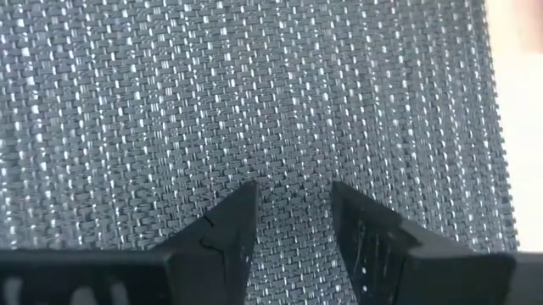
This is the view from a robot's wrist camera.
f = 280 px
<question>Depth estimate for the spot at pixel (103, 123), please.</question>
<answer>10.7 centimeters</answer>
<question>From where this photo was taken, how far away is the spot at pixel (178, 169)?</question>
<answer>10.9 centimeters</answer>
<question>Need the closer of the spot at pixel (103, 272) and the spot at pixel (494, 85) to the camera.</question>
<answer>the spot at pixel (103, 272)</answer>
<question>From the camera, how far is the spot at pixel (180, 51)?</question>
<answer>11.0 centimeters</answer>
